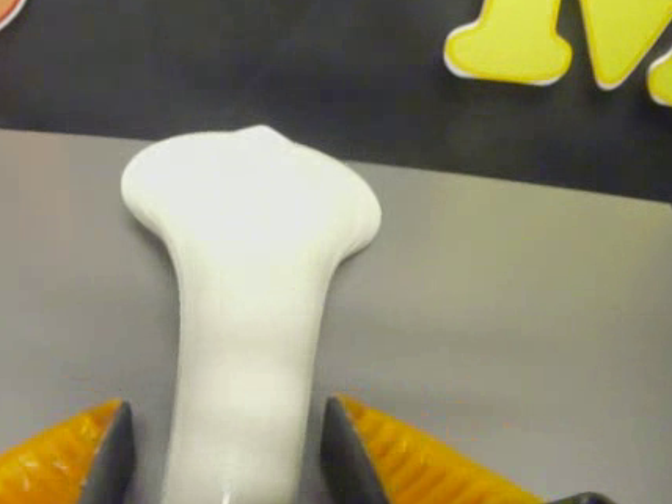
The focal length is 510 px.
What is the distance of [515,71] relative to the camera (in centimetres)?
40.3

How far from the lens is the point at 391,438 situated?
125 mm

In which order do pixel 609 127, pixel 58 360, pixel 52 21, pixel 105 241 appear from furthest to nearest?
pixel 609 127
pixel 52 21
pixel 105 241
pixel 58 360

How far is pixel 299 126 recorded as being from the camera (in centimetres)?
44.1

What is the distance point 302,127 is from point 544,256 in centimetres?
28.9

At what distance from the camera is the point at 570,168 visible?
0.490 m

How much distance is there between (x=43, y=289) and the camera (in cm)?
16.4

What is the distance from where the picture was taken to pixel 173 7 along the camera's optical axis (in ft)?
1.110

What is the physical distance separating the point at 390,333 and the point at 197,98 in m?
0.327

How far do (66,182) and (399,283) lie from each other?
15.9 cm

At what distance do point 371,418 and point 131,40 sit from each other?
1.241 feet

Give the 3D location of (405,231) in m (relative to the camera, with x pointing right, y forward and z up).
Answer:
(0.031, 0.219, 0.010)

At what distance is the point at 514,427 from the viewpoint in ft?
0.496

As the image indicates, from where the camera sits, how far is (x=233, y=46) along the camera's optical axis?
1.221 ft

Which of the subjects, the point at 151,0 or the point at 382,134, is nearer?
the point at 151,0

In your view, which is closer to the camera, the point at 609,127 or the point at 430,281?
the point at 430,281

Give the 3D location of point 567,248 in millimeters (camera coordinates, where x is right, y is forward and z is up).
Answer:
(111, 223, -1)
